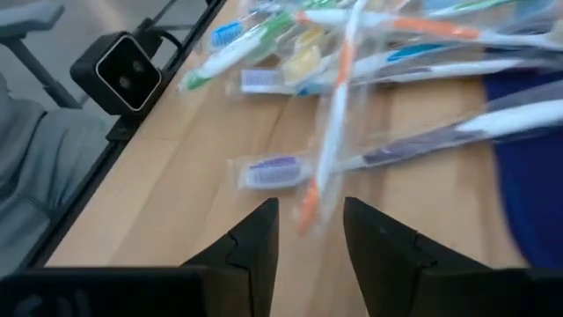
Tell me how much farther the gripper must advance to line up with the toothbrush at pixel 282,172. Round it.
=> approx. 2 in
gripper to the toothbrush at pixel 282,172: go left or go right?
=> left
